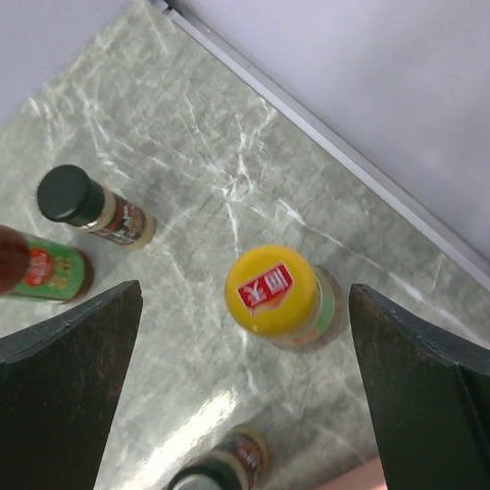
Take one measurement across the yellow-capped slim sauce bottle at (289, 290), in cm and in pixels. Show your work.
Real size ≈ 3.1 cm
Opposite edges: (266, 338), (305, 260)
Size in the image = √((305 − 266)² + (338 − 260)²) = 87 px
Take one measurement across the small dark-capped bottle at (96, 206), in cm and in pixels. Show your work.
Real size ≈ 3.6 cm
Opposite edges: (88, 231), (105, 185)
Size in the image = √((105 − 88)² + (231 − 185)²) = 49 px
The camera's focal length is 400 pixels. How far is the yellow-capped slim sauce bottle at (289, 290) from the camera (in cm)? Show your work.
Distance from the camera = focal length × real size ÷ size in the image = 400 × 3.1 ÷ 87 = 14.3 cm
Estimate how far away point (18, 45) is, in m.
0.389
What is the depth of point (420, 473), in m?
0.083
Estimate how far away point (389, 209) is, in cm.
32.9
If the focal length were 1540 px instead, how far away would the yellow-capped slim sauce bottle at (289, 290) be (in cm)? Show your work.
Distance from the camera = focal length × real size ÷ size in the image = 1540 × 3.1 ÷ 87 = 54.9 cm
